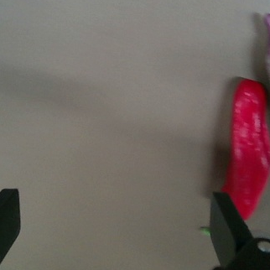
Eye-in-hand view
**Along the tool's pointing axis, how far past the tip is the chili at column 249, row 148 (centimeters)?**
Looks like 12.8 cm.

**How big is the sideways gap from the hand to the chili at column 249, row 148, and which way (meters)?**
Close to 0.112 m right.

